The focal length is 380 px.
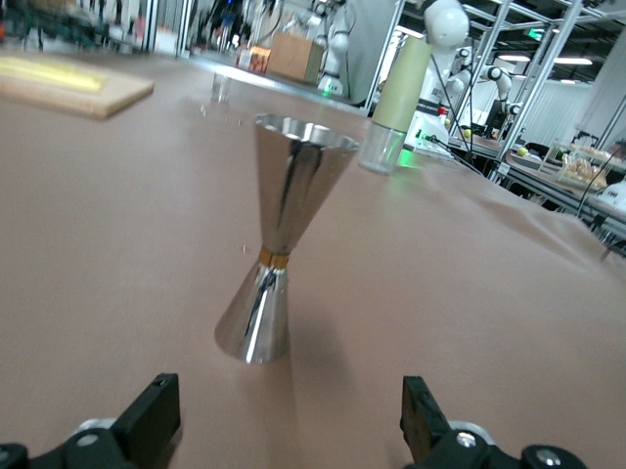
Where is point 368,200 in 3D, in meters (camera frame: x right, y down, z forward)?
(0.071, -0.052, 0.522)

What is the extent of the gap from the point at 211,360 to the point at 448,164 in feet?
3.558

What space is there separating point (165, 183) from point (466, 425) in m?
0.320

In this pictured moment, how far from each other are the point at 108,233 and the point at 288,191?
0.171m

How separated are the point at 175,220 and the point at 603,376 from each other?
0.347 metres

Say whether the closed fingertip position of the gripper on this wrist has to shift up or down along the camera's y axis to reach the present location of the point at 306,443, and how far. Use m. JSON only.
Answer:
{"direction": "down", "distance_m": 0.023}

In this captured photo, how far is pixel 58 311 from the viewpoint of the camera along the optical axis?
0.182 m

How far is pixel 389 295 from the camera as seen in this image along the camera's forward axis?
29.5 cm

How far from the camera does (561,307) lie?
0.375m

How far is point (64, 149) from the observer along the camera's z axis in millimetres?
370

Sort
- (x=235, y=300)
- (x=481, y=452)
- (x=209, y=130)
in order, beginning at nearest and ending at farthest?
(x=481, y=452)
(x=235, y=300)
(x=209, y=130)

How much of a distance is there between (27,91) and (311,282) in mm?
469

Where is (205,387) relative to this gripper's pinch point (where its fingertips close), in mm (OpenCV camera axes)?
(-39, 4, 4)

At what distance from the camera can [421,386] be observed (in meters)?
0.138

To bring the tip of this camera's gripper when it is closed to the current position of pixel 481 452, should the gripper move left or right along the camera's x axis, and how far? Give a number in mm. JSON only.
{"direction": "right", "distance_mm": 54}

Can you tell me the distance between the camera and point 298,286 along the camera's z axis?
26.8 centimetres

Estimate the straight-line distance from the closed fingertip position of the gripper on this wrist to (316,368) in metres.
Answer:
0.036

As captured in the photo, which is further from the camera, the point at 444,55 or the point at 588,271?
the point at 444,55

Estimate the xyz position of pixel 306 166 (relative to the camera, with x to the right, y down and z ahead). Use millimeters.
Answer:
(-4, -27, 141)

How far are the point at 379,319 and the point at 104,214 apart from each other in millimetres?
214

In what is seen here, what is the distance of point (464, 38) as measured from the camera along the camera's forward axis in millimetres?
1049

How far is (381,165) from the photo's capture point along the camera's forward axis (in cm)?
70.3

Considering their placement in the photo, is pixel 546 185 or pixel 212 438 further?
pixel 546 185

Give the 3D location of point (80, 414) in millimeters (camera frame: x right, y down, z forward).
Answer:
(-88, 66, 140)

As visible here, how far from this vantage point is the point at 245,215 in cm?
35.4

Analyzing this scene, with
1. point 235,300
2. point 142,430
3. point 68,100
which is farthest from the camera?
point 68,100
